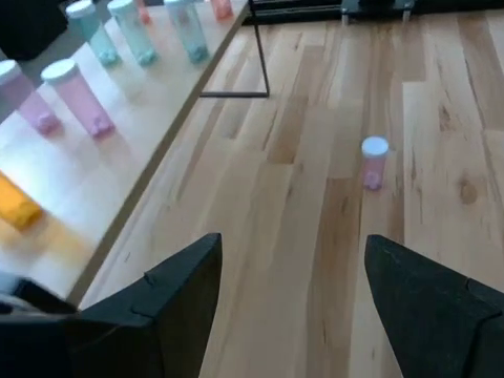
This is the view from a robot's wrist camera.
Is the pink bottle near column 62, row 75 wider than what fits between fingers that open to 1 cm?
yes
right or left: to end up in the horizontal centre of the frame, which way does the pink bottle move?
right
